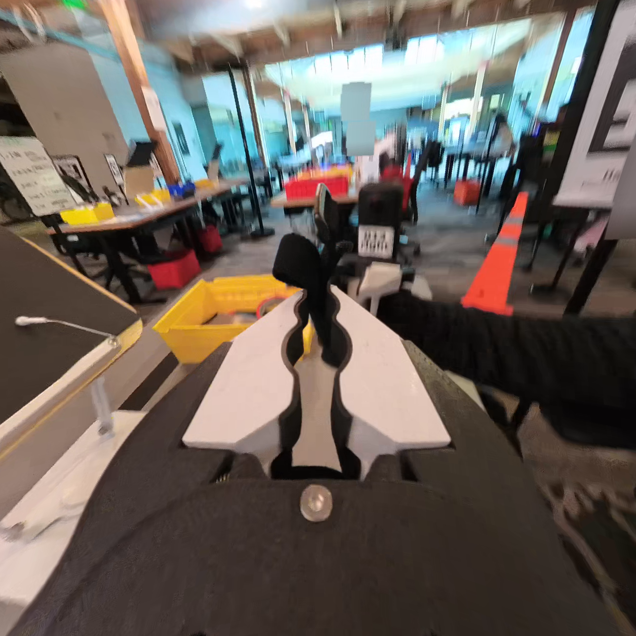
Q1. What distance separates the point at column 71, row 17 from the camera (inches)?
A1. 165.0 inches.

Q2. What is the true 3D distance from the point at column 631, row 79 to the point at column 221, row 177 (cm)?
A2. 503.9 centimeters.

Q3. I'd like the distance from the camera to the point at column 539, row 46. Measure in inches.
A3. 195.8 inches.

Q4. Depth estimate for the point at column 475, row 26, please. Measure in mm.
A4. 4868 millimeters.

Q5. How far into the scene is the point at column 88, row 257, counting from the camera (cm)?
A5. 388.9 centimeters.

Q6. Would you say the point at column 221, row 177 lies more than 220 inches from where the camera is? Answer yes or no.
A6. No.

